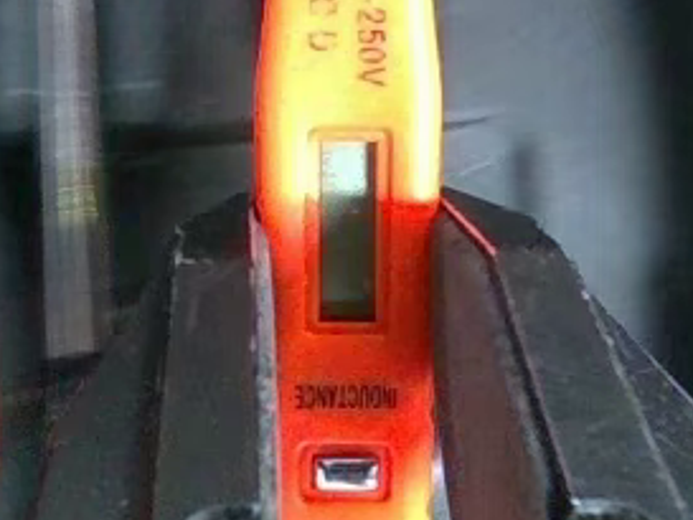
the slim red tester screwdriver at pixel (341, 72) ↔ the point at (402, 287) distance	2 cm
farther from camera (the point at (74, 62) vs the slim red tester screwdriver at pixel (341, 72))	the point at (74, 62)
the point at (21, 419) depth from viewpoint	11 cm
